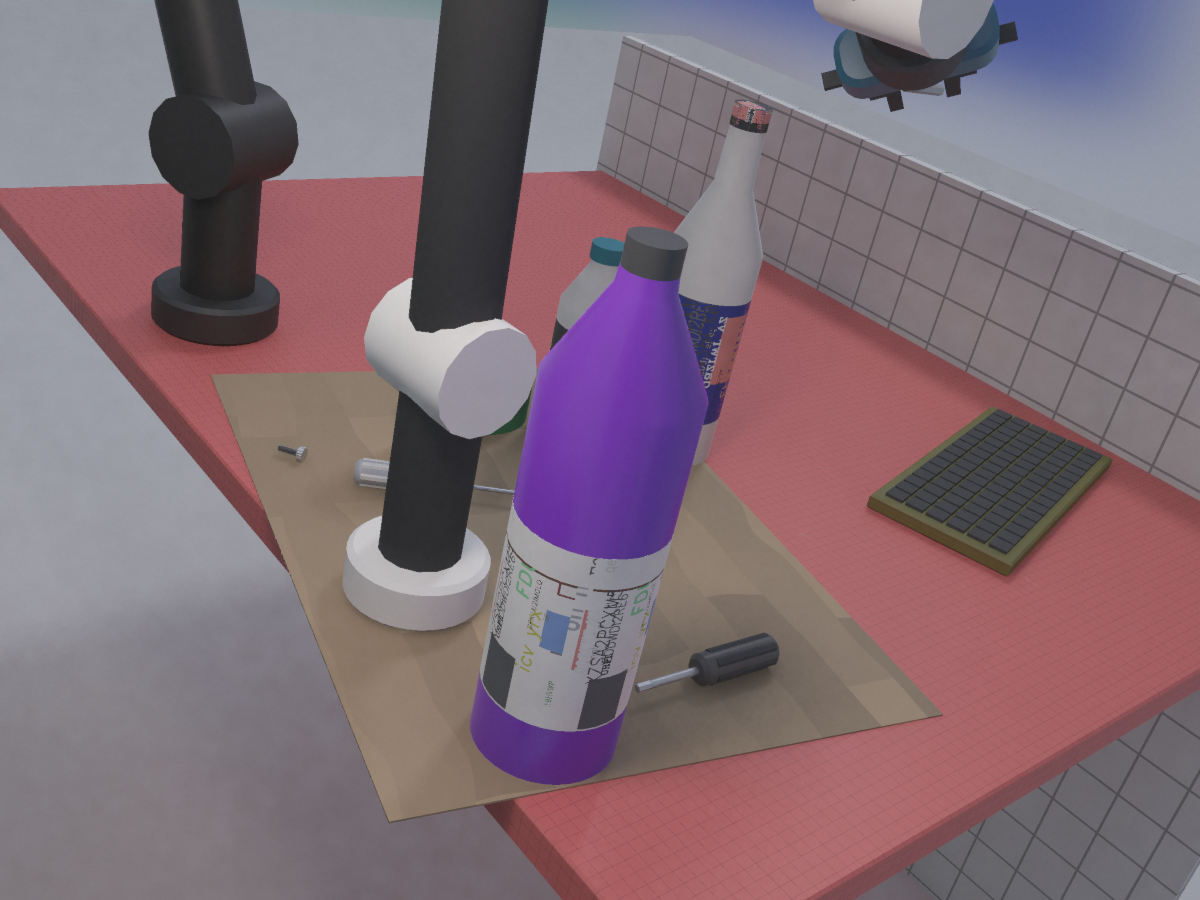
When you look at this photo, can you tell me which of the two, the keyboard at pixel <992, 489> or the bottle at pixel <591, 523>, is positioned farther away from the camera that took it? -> The keyboard.
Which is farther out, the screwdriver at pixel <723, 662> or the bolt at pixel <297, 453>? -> The bolt.
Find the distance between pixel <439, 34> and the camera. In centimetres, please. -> Approximately 64.6cm.
